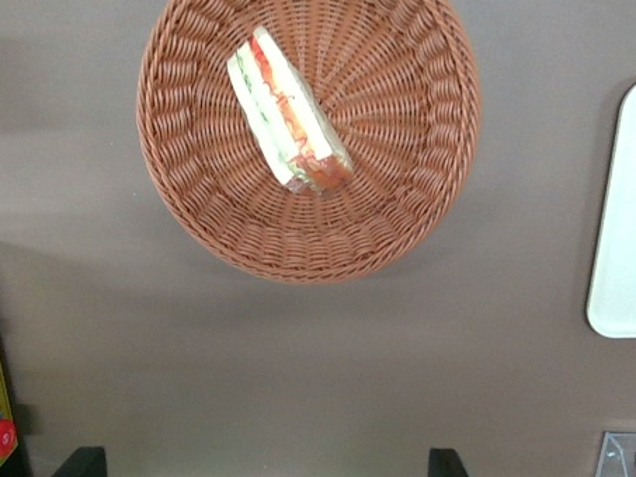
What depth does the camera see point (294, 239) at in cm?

54.0 cm

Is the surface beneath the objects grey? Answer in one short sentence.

Yes, the surface beneath them is grey.

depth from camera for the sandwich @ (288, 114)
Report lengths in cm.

42.9 cm

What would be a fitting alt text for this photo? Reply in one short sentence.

A wrapped sandwich lies in a round brown woven basket on a grey surface.

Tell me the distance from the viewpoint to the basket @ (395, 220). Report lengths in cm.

51.8 cm

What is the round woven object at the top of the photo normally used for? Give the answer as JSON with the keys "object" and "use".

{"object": "basket", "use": "holding or serving items such as food"}

